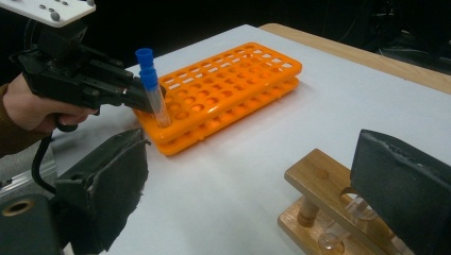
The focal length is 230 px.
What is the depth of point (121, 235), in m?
0.229
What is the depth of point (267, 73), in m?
0.337
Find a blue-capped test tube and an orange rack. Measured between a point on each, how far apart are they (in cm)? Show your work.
Blue-capped test tube: at (145, 54), depth ≈ 21.5 cm
Orange rack: at (228, 85), depth ≈ 32.2 cm
Gap in the image plane ≈ 8.0 cm
Depth gap = 32.2 − 21.5 = 10.7 cm
Total distance = √(gap in the image plane² + depth gap²) = √(8.0² + 10.7²) = 13.4 cm
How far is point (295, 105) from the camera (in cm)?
35.0
